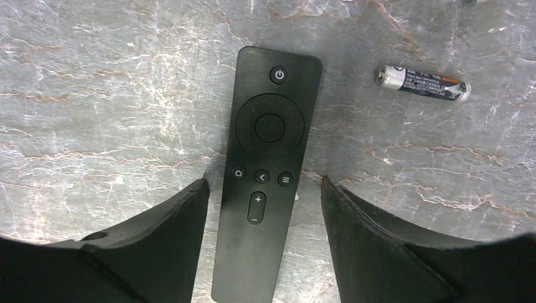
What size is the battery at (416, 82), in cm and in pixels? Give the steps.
Physical span ≈ 4.4 cm
Endpoints: (377, 74), (469, 93)
Apparent span = √((469 − 377)² + (93 − 74)²) = 94 px
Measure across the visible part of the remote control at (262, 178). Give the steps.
Physical span ≈ 3.7 cm
Endpoints: (224, 172), (297, 184)
Apparent span = √((297 − 224)² + (184 − 172)²) = 74 px
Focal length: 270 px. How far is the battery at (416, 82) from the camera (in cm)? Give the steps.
Distance = focal length × physical span ÷ apparent span = 270 × 4.4 ÷ 94 = 12.6 cm
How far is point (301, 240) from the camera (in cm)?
16.7
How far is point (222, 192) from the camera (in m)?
0.143
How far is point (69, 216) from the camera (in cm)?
16.2
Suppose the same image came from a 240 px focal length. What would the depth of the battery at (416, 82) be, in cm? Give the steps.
Distance = focal length × physical span ÷ apparent span = 240 × 4.4 ÷ 94 = 11.2 cm
